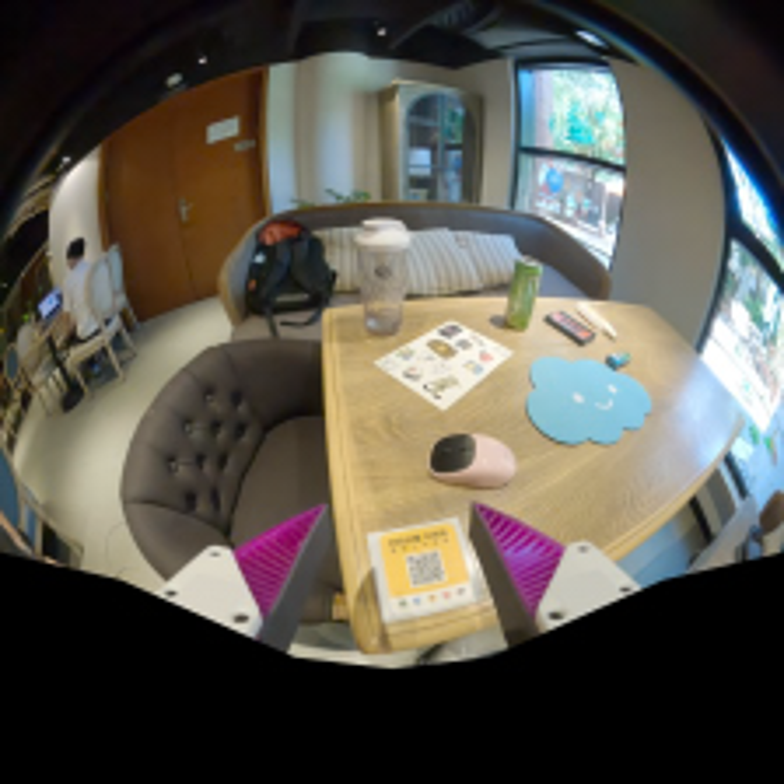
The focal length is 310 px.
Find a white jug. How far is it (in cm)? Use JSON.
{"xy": [383, 257], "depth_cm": 46.4}
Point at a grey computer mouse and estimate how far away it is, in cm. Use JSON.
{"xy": [470, 456], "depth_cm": 33.9}
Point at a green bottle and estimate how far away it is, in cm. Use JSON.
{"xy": [526, 292], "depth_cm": 55.0}
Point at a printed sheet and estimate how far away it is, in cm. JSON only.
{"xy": [442, 358], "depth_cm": 52.5}
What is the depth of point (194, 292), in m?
2.461
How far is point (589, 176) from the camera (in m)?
1.300
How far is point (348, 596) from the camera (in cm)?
25.3
